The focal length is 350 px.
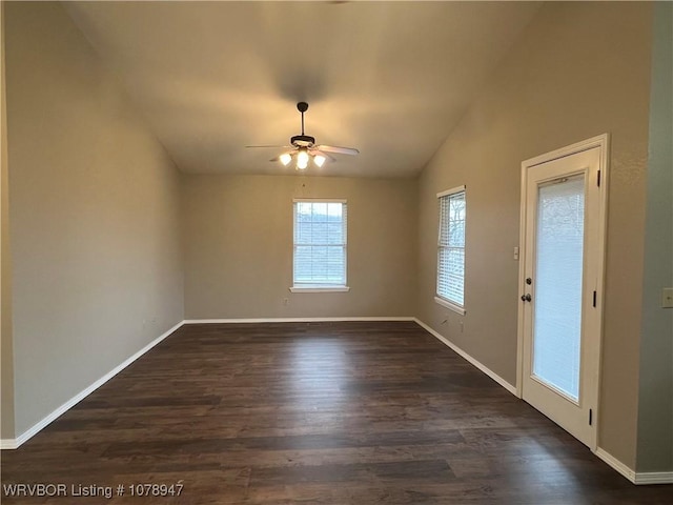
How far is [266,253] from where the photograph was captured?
20.1ft

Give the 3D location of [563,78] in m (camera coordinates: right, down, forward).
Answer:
(1.74, -1.33, 2.68)

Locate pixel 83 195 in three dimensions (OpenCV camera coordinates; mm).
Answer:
(-2295, -520, 3172)

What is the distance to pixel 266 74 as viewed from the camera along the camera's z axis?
142 inches

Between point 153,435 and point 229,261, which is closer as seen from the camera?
point 153,435

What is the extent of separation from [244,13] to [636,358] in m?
3.81

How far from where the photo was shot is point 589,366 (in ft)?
7.89

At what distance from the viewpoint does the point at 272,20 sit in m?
3.05

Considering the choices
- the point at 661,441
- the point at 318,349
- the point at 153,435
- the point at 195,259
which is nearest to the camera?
the point at 661,441

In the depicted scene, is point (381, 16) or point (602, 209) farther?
point (381, 16)

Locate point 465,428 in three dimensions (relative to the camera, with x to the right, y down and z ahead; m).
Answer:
(0.99, 1.35, 2.67)

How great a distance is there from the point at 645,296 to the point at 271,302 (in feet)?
16.7

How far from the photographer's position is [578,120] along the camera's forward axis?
8.30ft

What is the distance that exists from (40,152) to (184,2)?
1652 mm

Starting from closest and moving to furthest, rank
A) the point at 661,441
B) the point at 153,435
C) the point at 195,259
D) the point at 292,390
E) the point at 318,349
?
the point at 661,441
the point at 153,435
the point at 292,390
the point at 318,349
the point at 195,259

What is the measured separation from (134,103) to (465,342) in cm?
486

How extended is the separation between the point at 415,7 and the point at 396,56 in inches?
20.2

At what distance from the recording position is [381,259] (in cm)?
631

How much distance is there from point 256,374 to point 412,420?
1.75 metres

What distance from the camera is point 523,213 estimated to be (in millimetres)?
3174

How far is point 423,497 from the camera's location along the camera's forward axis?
6.44 feet

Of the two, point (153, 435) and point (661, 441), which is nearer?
point (661, 441)

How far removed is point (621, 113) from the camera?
2174mm
